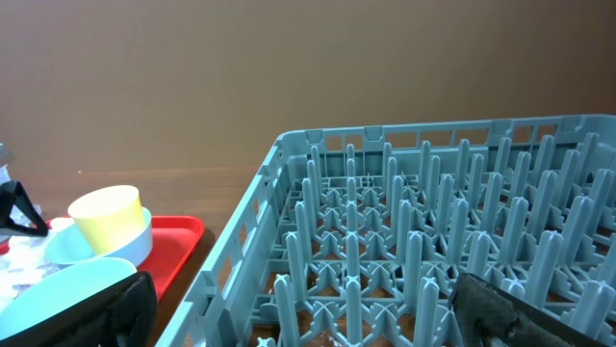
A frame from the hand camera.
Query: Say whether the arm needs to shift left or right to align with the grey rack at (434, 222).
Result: right
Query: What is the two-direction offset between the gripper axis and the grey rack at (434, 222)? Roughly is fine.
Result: 16 cm to the right, 14 cm down
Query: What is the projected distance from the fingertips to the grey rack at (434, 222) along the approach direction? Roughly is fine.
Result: 25 cm
